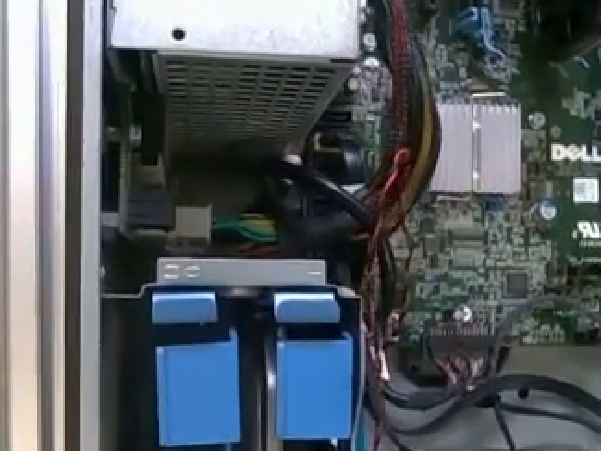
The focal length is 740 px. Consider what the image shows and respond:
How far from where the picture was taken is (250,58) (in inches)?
7.38

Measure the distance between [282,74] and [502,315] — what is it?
0.627 ft

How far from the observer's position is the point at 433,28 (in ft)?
1.146

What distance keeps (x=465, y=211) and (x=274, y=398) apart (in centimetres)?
18.3

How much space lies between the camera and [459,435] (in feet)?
1.132

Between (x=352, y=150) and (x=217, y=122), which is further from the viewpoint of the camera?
(x=352, y=150)

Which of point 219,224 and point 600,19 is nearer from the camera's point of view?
point 219,224

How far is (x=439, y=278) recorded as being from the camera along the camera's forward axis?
1.113ft

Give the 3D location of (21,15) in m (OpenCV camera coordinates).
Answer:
(-0.127, -0.095, 0.341)

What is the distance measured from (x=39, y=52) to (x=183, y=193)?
0.096 m

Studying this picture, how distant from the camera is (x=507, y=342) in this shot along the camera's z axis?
1.123ft

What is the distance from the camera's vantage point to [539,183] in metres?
0.348

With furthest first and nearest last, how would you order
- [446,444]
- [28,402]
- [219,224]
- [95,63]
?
[446,444]
[28,402]
[219,224]
[95,63]

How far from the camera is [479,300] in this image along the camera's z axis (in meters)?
0.342

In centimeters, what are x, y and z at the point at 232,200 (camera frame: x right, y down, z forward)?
(-3.0, -1.0, 32.1)

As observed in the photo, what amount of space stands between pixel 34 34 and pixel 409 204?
0.626ft

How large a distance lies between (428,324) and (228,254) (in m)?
0.117

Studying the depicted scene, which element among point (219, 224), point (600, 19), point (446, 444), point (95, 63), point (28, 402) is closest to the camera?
point (95, 63)

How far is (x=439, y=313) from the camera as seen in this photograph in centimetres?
33.8

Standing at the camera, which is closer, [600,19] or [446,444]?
[600,19]

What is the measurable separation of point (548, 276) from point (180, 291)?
221 mm

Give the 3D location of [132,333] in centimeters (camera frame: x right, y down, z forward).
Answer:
(-4.4, 2.8, 19.0)

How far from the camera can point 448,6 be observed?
0.351 meters
